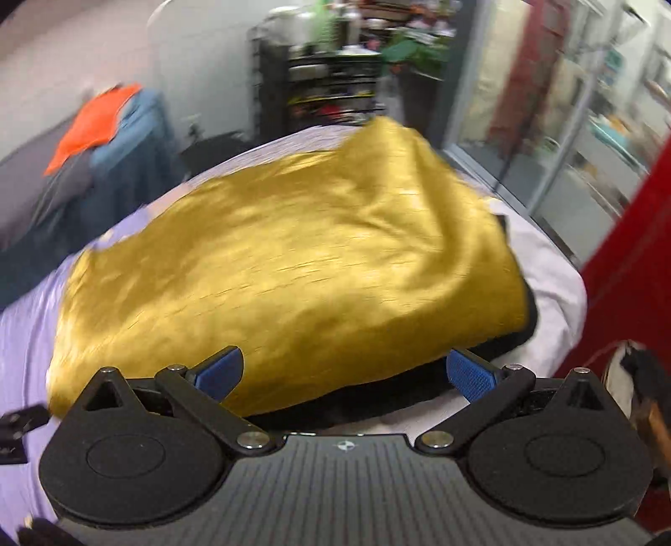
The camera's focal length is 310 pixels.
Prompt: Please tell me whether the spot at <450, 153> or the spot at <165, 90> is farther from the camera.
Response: The spot at <450, 153>.

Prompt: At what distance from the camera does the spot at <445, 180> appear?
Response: 23.8 centimeters.

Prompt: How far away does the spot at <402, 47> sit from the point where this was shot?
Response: 196.3 centimeters.

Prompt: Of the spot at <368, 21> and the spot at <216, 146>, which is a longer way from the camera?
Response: The spot at <368, 21>.

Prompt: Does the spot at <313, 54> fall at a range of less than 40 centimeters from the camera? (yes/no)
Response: No.

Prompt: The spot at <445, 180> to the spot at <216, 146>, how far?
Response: 106.3 centimeters.

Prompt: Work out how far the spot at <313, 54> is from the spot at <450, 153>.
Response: 153.7 centimeters.

